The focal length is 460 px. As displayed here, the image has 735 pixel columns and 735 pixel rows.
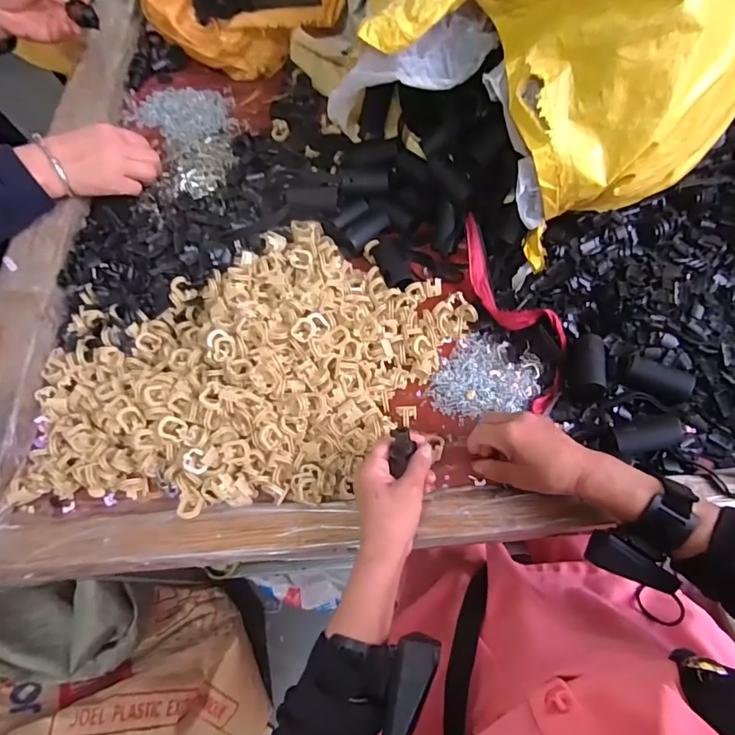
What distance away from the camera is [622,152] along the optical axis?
396 mm

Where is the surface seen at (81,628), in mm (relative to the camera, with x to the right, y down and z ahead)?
(-405, 380, 685)

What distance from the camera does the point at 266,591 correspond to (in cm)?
102.5

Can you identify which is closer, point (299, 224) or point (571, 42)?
point (571, 42)

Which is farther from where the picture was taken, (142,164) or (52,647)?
(52,647)

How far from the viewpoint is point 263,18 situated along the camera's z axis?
65.2 cm

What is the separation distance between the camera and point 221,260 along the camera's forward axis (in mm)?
550

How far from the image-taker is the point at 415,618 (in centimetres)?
47.2

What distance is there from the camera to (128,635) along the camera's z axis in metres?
0.743

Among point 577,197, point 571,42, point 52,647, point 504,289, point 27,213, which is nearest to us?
point 571,42

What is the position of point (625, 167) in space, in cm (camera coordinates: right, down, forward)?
(23.6, -18.0, 40.1)

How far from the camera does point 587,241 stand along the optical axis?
1.642 ft

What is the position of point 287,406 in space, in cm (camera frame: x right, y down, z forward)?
(-7.6, 4.2, 46.9)

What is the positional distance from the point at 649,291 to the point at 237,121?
59.9cm

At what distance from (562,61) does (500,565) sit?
0.478 metres

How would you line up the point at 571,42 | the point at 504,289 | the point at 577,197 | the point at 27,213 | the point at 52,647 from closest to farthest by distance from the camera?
the point at 571,42
the point at 577,197
the point at 504,289
the point at 27,213
the point at 52,647

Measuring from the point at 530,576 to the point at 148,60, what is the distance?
0.898 m

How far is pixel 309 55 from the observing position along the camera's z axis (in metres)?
0.658

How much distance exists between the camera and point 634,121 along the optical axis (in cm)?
38.3

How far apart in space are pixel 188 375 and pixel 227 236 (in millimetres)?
178

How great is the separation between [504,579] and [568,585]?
0.089m

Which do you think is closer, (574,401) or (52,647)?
(574,401)

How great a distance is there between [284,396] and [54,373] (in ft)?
0.860
